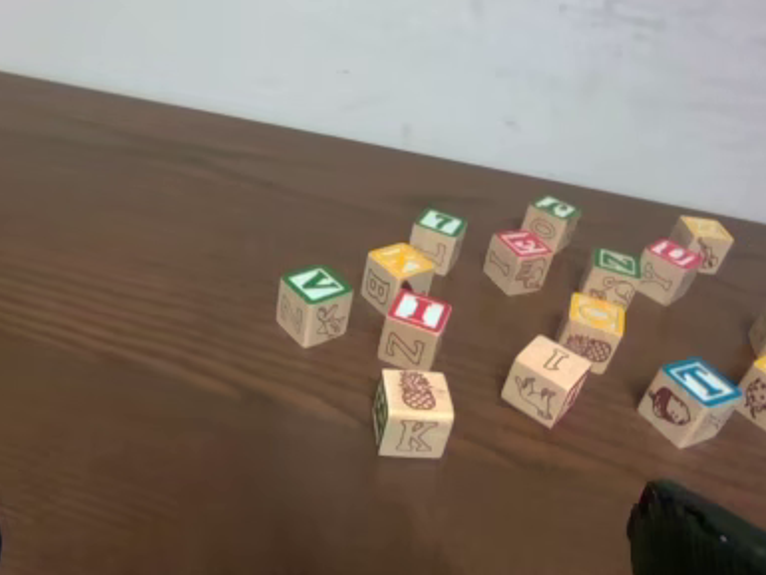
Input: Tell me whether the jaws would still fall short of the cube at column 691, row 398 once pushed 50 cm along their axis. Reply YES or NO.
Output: NO
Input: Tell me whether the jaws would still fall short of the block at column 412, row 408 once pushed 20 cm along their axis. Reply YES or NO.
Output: NO
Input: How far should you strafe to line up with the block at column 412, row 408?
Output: Right: 47 mm
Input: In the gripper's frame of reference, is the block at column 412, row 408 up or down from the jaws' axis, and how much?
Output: Down: 102 mm
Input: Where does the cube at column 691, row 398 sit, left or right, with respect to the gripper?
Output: Right
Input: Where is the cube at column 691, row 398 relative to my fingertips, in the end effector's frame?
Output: Right: 188 mm, down: 115 mm and forward: 189 mm
